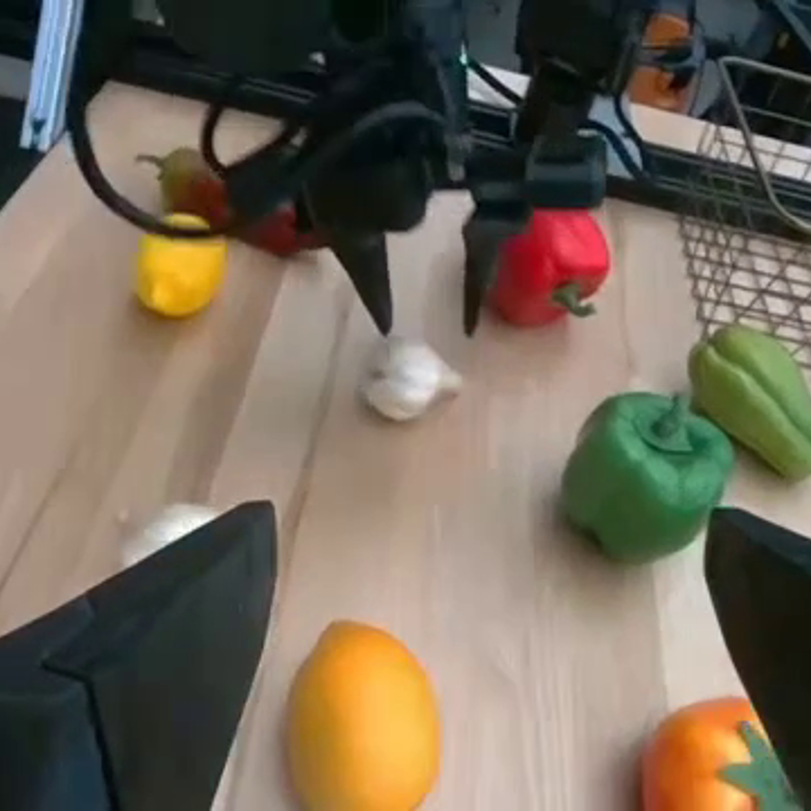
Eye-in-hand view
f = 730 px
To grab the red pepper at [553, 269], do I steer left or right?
right
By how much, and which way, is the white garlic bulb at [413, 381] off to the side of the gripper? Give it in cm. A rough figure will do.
left by 2 centimetres
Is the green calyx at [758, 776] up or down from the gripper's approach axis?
down
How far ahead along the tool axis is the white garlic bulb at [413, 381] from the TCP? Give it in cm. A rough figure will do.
29 centimetres
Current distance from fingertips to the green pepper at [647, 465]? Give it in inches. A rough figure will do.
10 inches
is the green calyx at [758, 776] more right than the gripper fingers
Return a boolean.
true
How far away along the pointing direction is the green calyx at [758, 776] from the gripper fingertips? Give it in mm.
108 millimetres
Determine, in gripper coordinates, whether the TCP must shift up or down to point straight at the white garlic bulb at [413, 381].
down
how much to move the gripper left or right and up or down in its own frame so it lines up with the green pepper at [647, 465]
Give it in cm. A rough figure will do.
right by 9 centimetres; down by 9 centimetres
